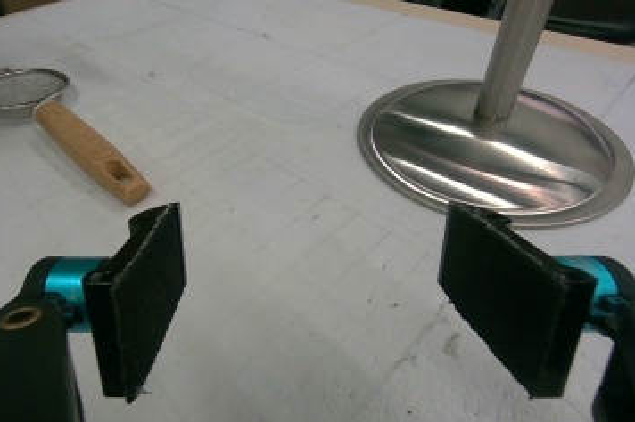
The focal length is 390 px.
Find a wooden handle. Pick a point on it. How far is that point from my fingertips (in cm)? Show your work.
Where the fingertips would meet: pixel (302, 243), depth ≈ 11.2 cm
Wooden handle: pixel (79, 139), depth ≈ 23.2 cm
Ahead = object depth - fingertip depth = 23.2 - 11.2 = 12.0 cm
Right of the fingertips ≈ -12.4 cm
Down from the fingertips ≈ -5.3 cm
Distance = √(ahead² + right² + down²) = √(12.0² + (-12.4)² + (-5.3)²) = 18.1 cm
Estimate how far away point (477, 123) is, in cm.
22.0
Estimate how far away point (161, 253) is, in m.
0.090
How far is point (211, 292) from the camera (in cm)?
16.8
